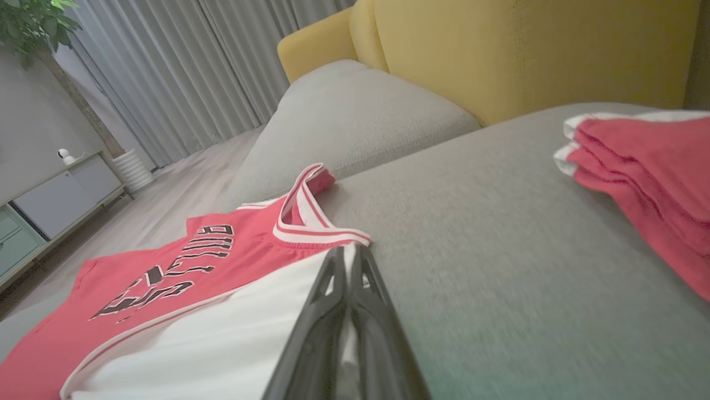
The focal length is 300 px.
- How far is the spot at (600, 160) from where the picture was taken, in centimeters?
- It's 19.7 centimeters away.
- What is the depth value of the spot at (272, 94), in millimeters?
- 3467 millimeters from the camera.
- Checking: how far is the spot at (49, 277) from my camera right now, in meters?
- 1.733 meters, roughly.
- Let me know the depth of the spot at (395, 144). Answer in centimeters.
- I'd say 56.9 centimeters.
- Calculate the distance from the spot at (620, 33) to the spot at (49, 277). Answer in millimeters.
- Somewhere around 2707 millimeters.
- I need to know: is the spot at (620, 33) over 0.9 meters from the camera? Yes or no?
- No
